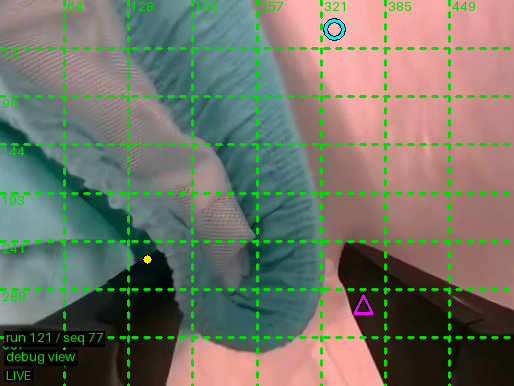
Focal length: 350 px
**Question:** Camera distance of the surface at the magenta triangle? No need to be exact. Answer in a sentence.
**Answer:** The surface at the magenta triangle has a depth from the camera of 9 centimeters.

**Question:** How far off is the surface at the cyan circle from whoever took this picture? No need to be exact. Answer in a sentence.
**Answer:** From the viewpoint of this photo, the surface at the cyan circle is 9 centimeters away.

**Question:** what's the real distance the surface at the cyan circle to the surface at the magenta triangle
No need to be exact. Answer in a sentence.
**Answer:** A string stretched from the surface at the cyan circle to the surface at the magenta triangle would measure 7 centimeters.

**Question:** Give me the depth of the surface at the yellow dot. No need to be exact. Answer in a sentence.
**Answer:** Along the camera's viewing axis, the surface at the yellow dot is 9 centimeters out.

